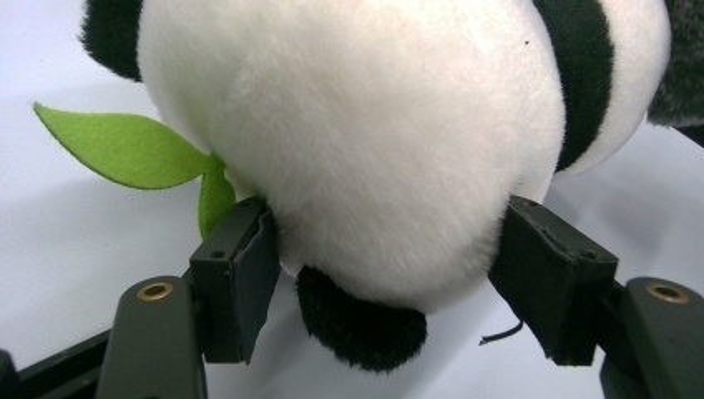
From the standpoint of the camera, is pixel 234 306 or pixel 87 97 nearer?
pixel 234 306

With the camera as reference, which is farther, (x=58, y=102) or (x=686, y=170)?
(x=686, y=170)

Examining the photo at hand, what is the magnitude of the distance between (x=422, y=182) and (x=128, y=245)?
109 millimetres

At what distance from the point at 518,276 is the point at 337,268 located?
0.137 feet

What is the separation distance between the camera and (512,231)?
85 millimetres

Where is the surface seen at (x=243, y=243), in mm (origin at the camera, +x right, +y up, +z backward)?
(-23, -9, -75)

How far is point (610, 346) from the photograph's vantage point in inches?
2.57

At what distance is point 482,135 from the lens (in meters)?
0.081

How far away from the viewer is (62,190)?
13.2cm

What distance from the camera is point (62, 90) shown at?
0.161 meters

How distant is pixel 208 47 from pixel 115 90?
125 mm

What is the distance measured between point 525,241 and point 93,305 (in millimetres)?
127

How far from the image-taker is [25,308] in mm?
106

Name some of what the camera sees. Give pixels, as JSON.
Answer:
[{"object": "bright green felt leaf", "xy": [125, 150]}]

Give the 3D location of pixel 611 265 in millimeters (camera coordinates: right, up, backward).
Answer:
(48, -12, -66)

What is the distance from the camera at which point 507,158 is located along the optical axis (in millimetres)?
85

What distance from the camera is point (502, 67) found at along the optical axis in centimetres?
7.9

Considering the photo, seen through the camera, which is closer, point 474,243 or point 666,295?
point 666,295
